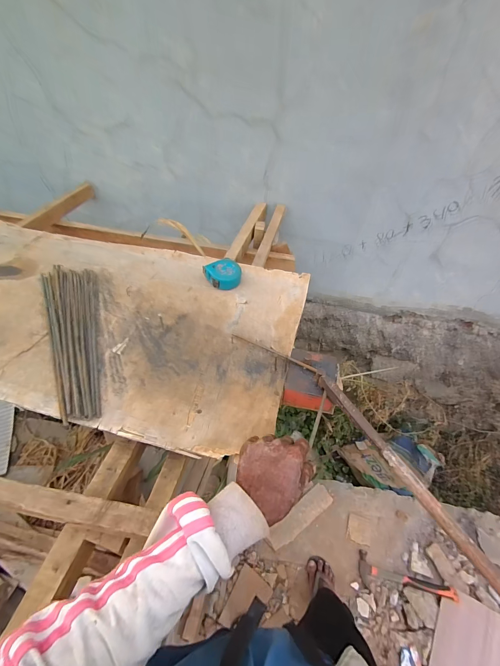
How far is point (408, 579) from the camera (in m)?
1.111
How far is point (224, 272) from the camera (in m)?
0.719
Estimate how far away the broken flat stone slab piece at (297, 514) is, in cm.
129.3
